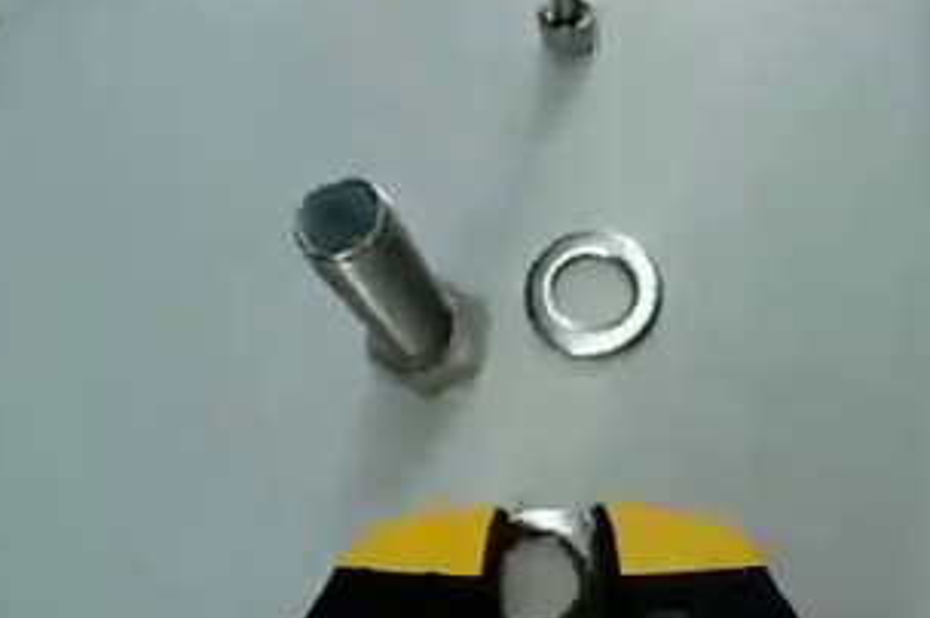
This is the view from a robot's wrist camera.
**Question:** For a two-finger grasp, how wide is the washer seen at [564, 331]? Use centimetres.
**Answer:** It's about 3.5 centimetres across.

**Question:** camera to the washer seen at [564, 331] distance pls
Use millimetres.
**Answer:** Around 165 millimetres.

